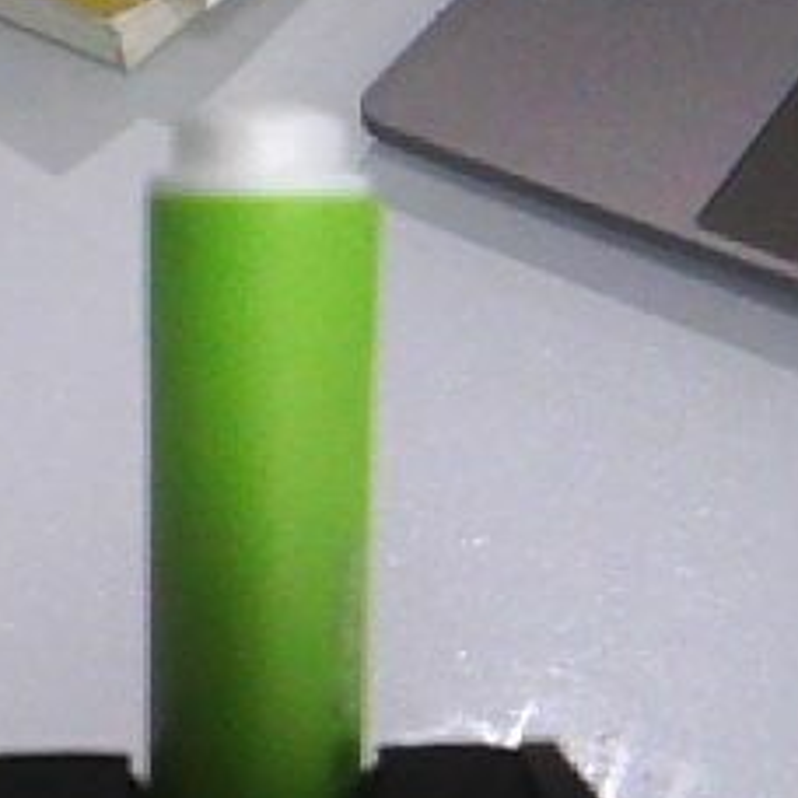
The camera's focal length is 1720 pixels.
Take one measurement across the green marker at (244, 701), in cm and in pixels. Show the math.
Actual span ~ 1.3 cm
Edge pixels: (155, 701), (362, 701)
Apparent span = 362 - 155 = 207 px
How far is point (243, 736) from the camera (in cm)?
10.5
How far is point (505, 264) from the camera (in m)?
0.38
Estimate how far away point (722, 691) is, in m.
0.30
